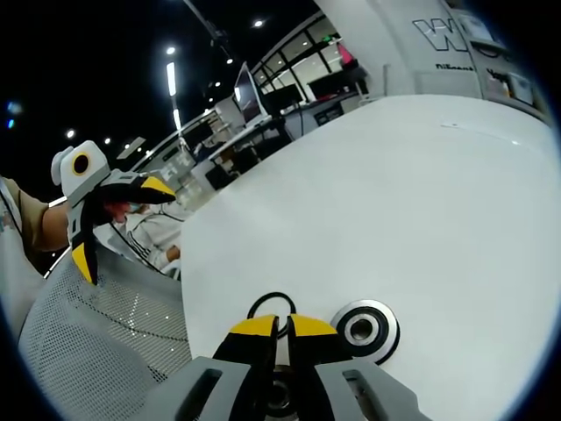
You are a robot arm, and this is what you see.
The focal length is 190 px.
Relative to the camera, point (394, 309) sits at a depth of 3.9 in.
The camera sees point (276, 204) at a depth of 11.3 in.
In camera coordinates, point (436, 260) has a depth of 4.1 in.
The camera is separated from point (226, 167) by 129.9 in.
From the lens, point (408, 281) is about 4.2 in away.
As for point (400, 196) and point (195, 104), the farther away is point (195, 104).
